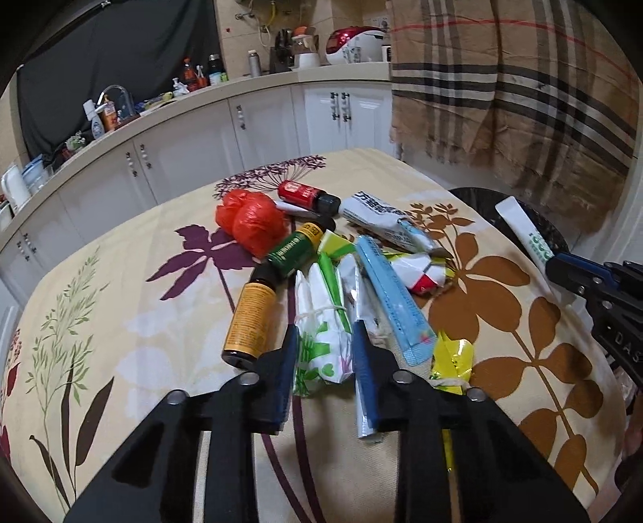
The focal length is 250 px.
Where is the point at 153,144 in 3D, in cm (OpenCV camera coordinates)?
(-69.5, -50.9, 72.3)

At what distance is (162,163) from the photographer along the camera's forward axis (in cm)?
79.6

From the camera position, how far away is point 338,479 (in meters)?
0.09

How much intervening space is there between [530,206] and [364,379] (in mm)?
523

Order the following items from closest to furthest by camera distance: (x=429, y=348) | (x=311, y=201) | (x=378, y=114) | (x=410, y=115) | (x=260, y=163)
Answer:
(x=429, y=348), (x=311, y=201), (x=410, y=115), (x=378, y=114), (x=260, y=163)

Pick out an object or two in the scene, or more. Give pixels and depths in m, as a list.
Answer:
- green bottle (293, 250): 0.178 m
- long light-blue sachet (392, 298): 0.141 m
- orange bottle (249, 318): 0.138 m
- red-labelled bottle (306, 195): 0.236 m
- white-and-green tied packet (322, 334): 0.124 m
- grey-white tube (378, 215): 0.193 m

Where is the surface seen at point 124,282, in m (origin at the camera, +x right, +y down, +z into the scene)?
(-0.216, 0.013, 0.201)

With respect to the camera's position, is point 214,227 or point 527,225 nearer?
point 527,225

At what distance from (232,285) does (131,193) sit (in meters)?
1.01

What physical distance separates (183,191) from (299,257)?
1.02 m

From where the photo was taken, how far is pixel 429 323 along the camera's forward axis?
14.5 cm

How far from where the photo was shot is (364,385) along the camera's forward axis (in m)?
0.08

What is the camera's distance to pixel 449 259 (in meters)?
0.18

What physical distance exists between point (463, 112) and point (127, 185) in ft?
3.88

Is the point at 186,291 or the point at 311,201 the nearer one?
the point at 186,291

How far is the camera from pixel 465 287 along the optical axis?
0.530 feet

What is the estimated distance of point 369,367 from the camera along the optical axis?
87mm

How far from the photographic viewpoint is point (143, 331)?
0.16m
